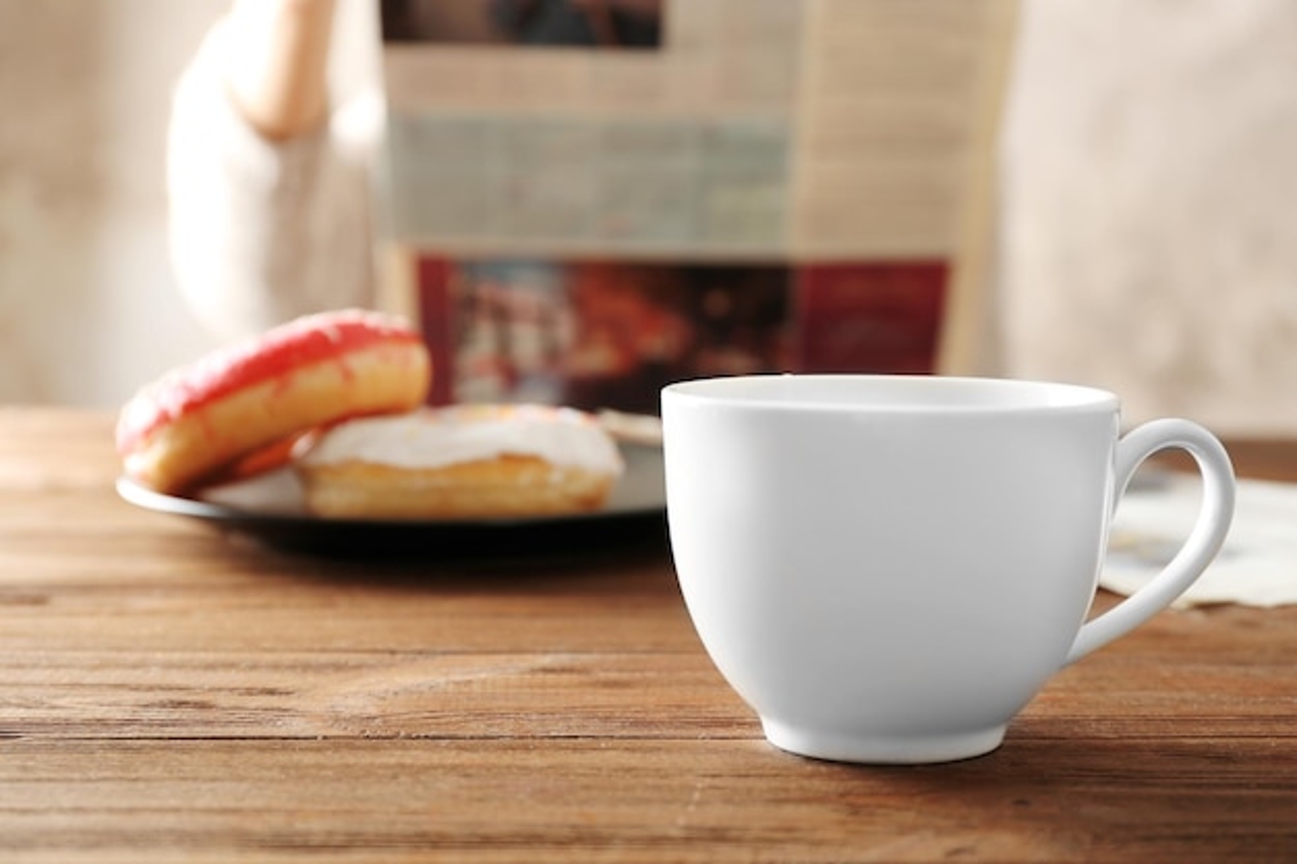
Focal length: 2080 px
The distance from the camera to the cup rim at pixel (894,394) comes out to 457 mm.
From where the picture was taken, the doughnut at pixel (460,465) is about 582 mm away.
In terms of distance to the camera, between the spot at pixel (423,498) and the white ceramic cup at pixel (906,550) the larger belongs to the spot at pixel (423,498).
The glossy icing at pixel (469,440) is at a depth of 587 mm.
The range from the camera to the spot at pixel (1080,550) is 411 mm.
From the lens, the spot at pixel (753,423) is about 406 mm away.
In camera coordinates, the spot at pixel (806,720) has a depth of 415 mm.
